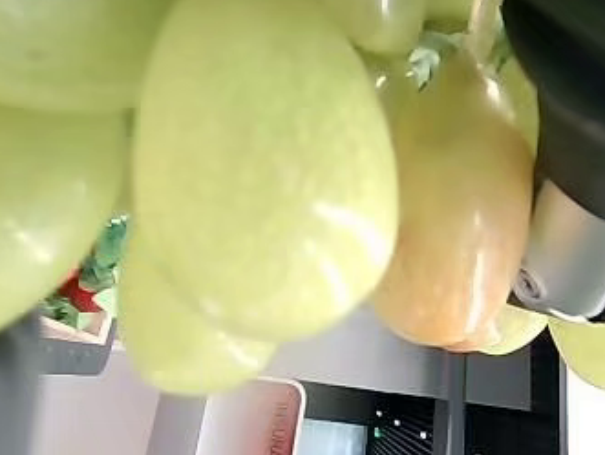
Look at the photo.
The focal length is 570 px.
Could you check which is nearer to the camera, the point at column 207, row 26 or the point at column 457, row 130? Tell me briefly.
The point at column 207, row 26 is the nearer one.

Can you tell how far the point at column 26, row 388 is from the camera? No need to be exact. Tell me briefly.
The depth is 10 centimetres.

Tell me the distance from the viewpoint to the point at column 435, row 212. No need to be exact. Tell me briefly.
Roughly 8 centimetres.

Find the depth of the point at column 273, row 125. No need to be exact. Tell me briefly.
I'd say 6 centimetres.

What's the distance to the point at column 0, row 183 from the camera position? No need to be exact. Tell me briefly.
I'd say 7 centimetres.

